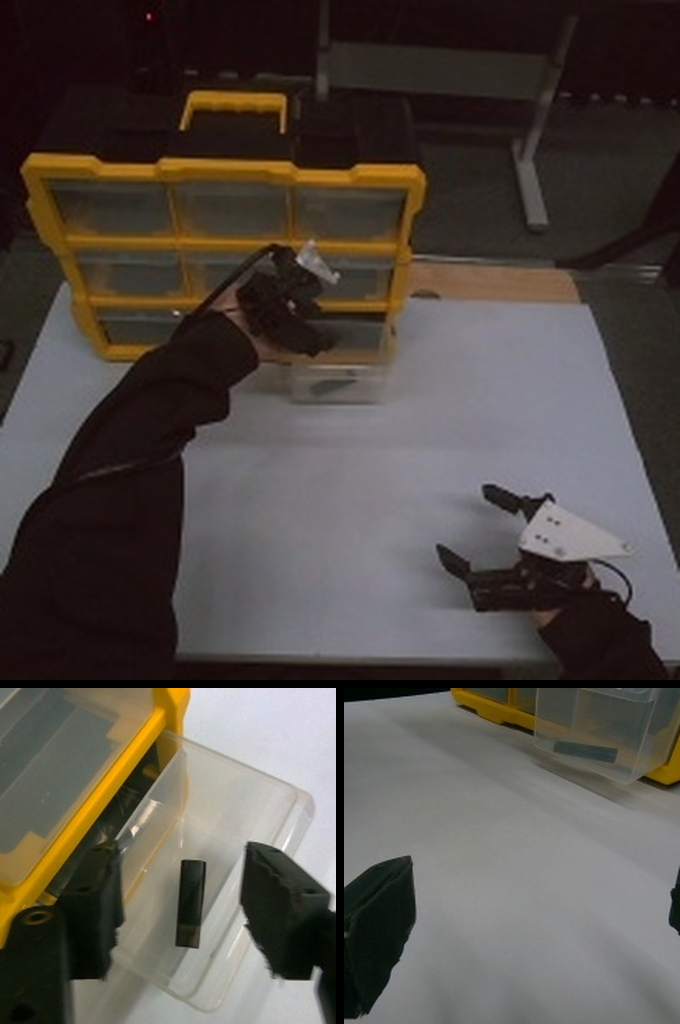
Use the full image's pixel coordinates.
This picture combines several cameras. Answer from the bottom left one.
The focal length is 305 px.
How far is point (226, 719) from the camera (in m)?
0.302
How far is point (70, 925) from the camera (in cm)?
7.6
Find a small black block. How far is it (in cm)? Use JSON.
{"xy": [191, 904], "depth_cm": 20.6}
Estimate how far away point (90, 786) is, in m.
0.142
